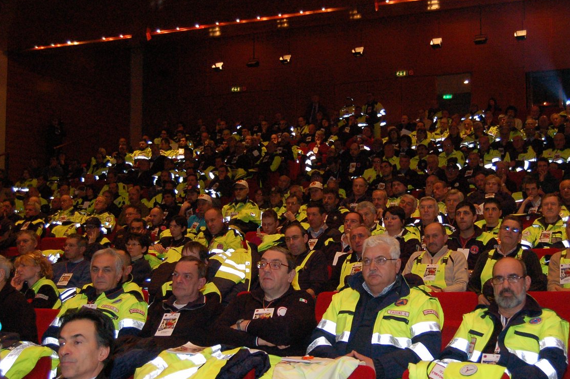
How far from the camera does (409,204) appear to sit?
665cm

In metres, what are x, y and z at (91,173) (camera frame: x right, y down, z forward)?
(-3.53, -0.29, 12.38)

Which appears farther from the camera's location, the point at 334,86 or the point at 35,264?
the point at 334,86

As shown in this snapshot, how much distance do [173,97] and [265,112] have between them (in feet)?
8.32

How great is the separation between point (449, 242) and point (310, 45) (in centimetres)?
1158

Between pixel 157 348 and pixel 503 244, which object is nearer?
pixel 157 348

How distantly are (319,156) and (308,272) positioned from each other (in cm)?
659

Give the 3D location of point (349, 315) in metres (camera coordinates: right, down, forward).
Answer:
(0.32, 0.62, 3.24)

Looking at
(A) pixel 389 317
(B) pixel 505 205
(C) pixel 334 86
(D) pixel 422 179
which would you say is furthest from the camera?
(C) pixel 334 86

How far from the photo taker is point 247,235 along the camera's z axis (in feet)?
24.4

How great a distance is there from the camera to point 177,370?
264cm

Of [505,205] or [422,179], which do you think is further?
[422,179]

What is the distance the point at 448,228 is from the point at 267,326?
2662mm

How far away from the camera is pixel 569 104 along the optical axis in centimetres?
1093

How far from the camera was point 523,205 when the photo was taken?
6.84m

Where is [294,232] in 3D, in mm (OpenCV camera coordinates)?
(74, 336, 5185)

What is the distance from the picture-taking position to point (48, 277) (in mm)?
5163

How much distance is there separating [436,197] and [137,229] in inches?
128

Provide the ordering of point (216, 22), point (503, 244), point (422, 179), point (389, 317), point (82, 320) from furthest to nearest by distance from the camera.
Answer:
point (216, 22), point (422, 179), point (503, 244), point (389, 317), point (82, 320)

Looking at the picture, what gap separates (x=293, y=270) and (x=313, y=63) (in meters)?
12.6

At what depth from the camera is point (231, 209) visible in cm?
814

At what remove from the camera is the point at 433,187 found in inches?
292

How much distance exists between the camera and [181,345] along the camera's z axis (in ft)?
11.3
